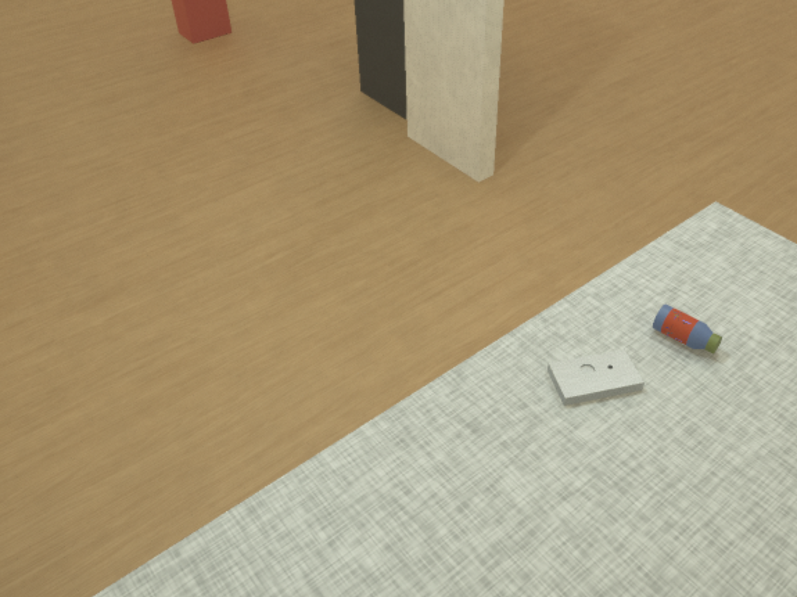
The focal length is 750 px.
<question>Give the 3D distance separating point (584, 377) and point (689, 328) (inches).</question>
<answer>roughly 7.5 inches</answer>
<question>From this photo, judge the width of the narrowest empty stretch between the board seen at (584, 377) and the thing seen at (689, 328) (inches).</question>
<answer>roughly 2.9 inches</answer>
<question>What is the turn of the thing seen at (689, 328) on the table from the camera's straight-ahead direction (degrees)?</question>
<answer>roughly 46 degrees</answer>
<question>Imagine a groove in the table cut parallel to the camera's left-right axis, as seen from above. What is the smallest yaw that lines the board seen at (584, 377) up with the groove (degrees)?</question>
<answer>roughly 12 degrees</answer>
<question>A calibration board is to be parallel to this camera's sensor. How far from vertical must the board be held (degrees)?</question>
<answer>roughly 43 degrees</answer>
